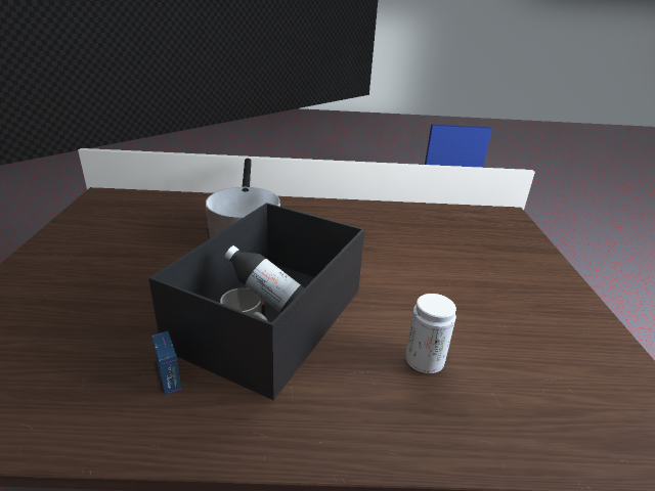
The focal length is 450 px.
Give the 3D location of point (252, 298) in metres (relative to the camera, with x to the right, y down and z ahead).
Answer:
(-0.156, 0.110, 0.941)

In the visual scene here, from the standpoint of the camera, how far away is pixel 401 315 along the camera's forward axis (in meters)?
1.02

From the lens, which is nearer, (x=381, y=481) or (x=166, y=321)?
(x=381, y=481)

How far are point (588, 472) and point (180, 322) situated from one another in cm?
71.6

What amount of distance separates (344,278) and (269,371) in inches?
11.20

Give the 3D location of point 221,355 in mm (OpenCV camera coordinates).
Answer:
(-189, 196, 808)

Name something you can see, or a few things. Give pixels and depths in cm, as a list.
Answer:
- box [167,362]: 76.4 cm
- jar [430,332]: 81.5 cm
- bottle [264,278]: 87.6 cm

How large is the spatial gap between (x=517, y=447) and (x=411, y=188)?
962 millimetres

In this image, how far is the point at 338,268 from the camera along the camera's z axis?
0.92m

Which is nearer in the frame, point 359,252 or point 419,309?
point 419,309

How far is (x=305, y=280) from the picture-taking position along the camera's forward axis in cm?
111.6

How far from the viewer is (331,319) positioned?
0.96 metres

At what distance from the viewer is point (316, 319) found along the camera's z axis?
88.4 centimetres

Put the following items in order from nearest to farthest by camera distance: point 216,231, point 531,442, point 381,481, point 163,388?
point 381,481 < point 531,442 < point 163,388 < point 216,231

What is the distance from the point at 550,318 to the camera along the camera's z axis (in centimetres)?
103.8

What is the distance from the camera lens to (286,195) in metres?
1.56

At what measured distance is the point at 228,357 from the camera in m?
0.80

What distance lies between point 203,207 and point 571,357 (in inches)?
43.33
